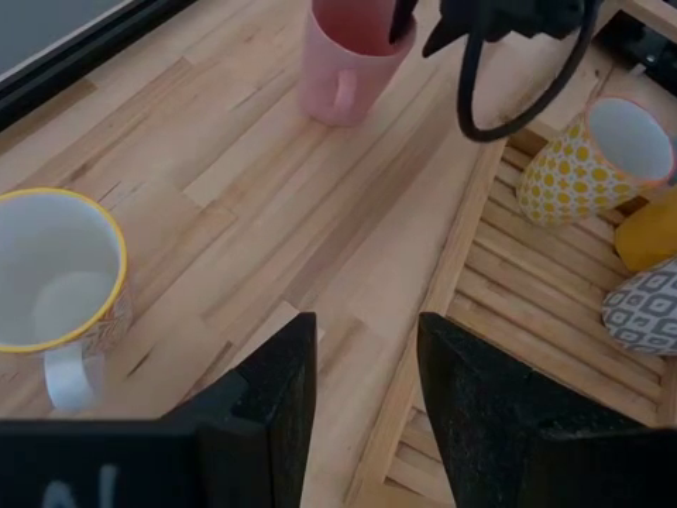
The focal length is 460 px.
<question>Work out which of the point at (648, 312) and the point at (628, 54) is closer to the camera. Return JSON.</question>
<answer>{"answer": "point at (648, 312)"}</answer>
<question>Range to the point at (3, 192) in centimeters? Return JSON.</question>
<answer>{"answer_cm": 33.7}</answer>
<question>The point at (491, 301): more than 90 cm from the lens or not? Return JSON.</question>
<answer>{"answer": false}</answer>
